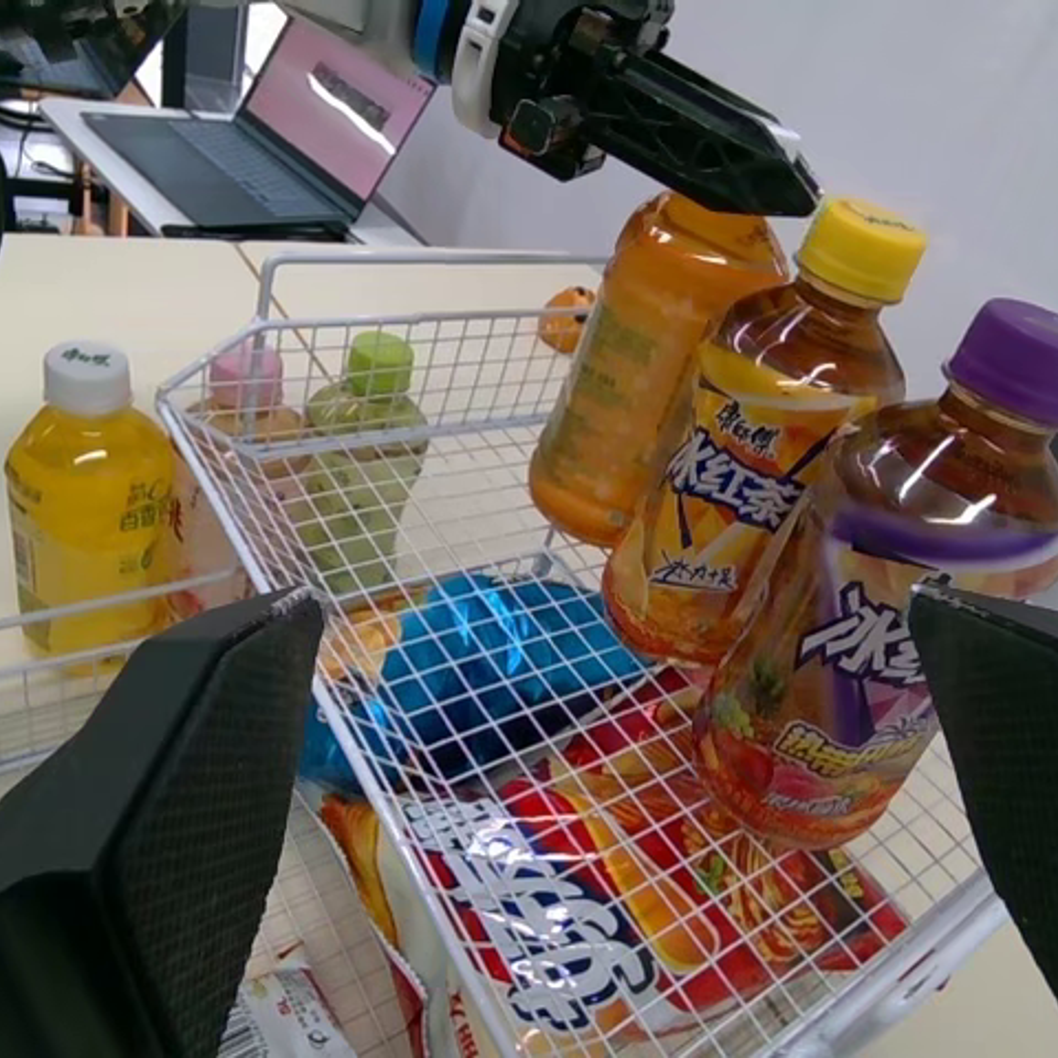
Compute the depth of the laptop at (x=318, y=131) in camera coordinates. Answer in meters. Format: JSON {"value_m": 1.028}
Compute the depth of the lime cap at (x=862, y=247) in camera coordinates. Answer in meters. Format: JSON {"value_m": 0.218}
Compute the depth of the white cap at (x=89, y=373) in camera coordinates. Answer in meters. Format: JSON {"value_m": 0.310}
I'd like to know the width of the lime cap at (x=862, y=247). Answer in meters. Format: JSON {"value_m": 0.029}
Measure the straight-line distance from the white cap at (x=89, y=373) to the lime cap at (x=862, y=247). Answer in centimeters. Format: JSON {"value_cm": 26.5}
